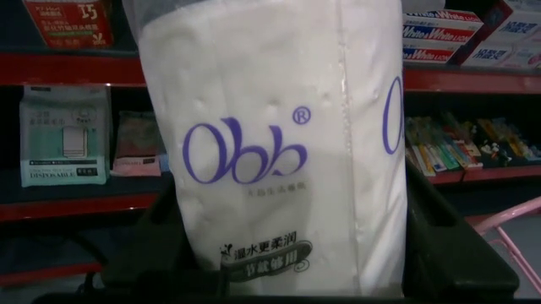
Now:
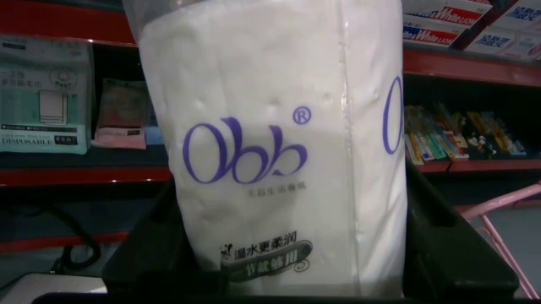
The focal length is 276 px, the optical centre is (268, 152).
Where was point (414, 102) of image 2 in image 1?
[422, 113]
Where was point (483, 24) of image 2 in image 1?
[478, 39]
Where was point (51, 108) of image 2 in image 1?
[74, 143]
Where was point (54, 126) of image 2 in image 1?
[76, 159]
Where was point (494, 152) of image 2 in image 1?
[510, 159]
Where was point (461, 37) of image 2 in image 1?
[457, 53]
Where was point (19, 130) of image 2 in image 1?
[45, 165]
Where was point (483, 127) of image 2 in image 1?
[496, 134]
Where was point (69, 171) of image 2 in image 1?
[90, 201]
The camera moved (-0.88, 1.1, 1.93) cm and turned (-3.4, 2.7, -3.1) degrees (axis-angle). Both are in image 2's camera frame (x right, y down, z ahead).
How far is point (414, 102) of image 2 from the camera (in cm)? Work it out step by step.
In image 1: (422, 113)
Lens distortion: small
Without the rotation = (422, 113) rotated by (3.4, -2.7, 3.1) degrees = (409, 105)
Disparity in x = 409 - 414 = -5 px, too small to triangulate
Depth by eye ≈ 101.6 cm
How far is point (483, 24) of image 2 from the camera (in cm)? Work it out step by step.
In image 1: (478, 39)
Lens distortion: small
Without the rotation = (478, 39) rotated by (3.4, -2.7, 3.1) degrees = (469, 35)
Disparity in x = 469 - 483 = -14 px
Pixels from centre = 469 - 268 = 201 px
Depth = (focal length * move right - pixels from centre * move ahead) / disparity = (276 * (-0.88) - 201 * 1.93) / (-14) = (-242.88 - 387.93) / (-14) = -630.81 / (-14) = 45.1 cm
